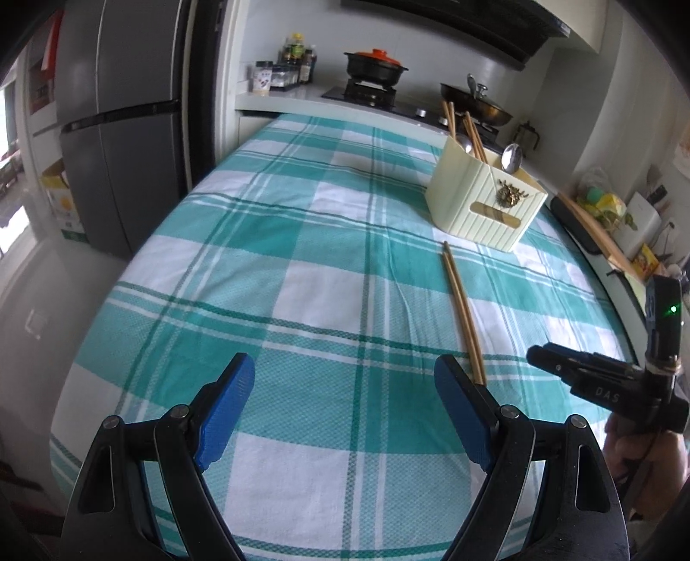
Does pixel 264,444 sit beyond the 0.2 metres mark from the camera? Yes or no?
No.

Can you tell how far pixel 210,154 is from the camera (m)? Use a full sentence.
The depth of pixel 210,154 is 0.681 metres.

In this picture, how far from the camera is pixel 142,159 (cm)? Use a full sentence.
The distance from the camera to pixel 142,159 is 67.4 centimetres.

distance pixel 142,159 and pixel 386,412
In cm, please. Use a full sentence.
Pixel 142,159 and pixel 386,412 are 105.6 centimetres apart.

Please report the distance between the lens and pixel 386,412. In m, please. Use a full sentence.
The camera is separated from pixel 386,412 by 0.184 metres.

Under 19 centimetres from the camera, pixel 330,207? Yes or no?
No.

